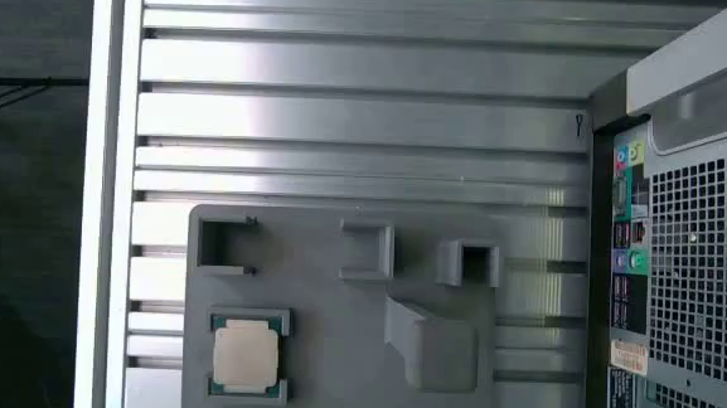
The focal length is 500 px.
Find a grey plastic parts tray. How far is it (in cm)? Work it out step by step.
Pixel: (364, 306)
Opposite edges: (184, 347), (492, 353)
Apparent size = √((492 - 184)² + (353 - 347)²) = 308 px
Actual size ≈ 21.7 cm
Depth = focal length · actual size / apparent size = 500 · 21.7 / 308 = 35.2 cm
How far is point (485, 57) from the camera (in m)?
0.364
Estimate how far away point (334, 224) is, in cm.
35.4
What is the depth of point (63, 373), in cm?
119.4
